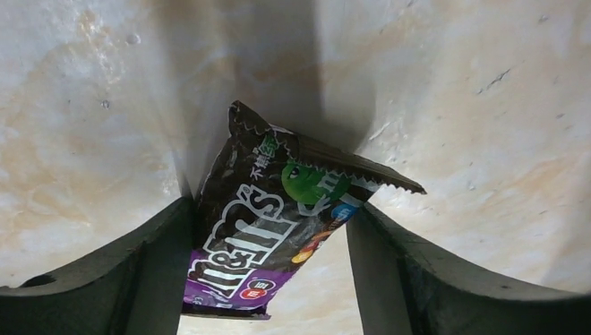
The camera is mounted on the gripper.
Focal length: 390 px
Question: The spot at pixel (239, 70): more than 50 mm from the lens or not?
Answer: yes

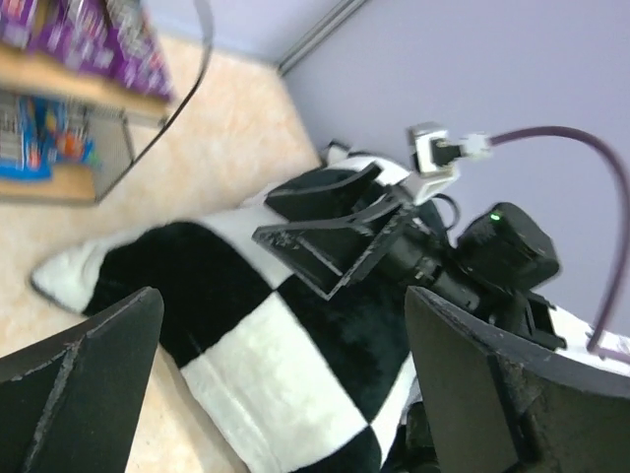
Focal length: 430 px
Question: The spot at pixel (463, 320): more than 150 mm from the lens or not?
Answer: no

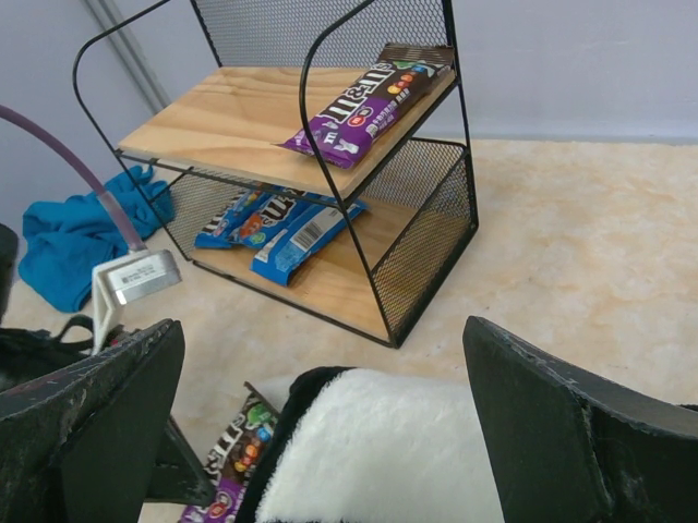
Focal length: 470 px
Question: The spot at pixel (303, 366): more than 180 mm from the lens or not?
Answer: yes

